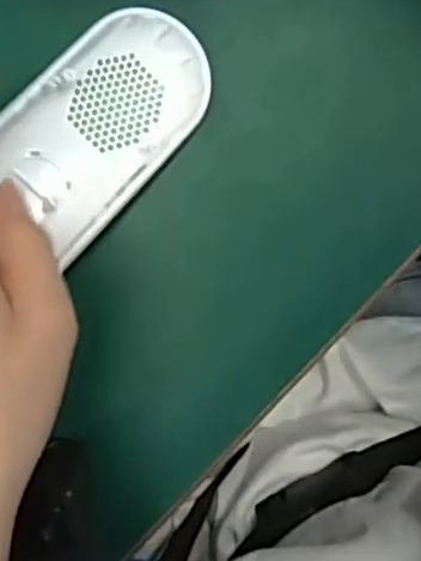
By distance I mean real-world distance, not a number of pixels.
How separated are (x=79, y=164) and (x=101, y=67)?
1.55 inches

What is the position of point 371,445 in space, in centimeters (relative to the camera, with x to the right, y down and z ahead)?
(7.9, 8.0, 39.9)

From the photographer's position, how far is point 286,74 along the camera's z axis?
311mm

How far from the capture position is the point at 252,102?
0.312m

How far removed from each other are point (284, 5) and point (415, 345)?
20.9 cm

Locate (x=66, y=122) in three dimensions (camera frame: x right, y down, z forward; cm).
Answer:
(-5.5, -6.0, 29.1)

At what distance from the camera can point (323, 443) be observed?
0.401 metres

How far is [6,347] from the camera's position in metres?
0.220

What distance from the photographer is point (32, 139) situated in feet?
0.936

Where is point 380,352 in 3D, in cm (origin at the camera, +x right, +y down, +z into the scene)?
(9.0, 3.7, 42.8)

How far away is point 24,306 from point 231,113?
0.131m

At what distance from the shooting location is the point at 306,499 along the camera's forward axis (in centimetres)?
38.5

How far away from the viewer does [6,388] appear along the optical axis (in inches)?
8.64

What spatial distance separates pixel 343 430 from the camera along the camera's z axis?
1.325 feet

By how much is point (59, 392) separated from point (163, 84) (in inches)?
5.30

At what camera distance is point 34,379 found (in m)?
0.225
